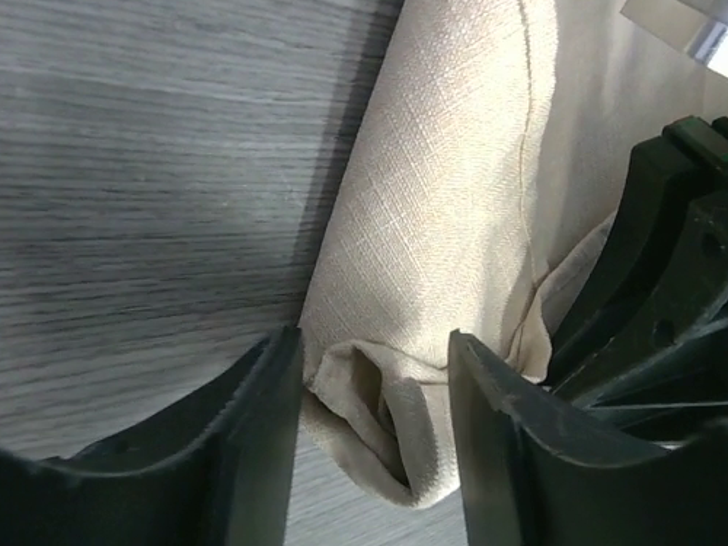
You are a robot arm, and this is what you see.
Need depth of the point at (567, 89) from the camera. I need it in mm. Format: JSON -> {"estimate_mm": 199}
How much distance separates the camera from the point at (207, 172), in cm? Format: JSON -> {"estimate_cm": 13.4}
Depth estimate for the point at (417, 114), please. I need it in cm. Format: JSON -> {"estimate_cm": 15.1}
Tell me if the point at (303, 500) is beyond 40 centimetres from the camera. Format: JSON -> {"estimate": false}
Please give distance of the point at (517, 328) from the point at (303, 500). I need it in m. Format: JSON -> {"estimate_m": 0.102}
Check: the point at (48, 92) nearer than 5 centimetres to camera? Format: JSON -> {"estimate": false}
